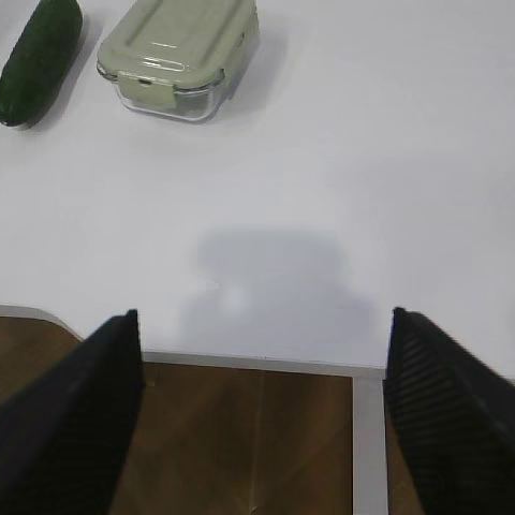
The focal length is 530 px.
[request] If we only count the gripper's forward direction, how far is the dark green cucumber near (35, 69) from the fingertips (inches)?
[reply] Around 14.2 in forward.
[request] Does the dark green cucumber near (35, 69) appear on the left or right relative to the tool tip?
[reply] The answer is left.
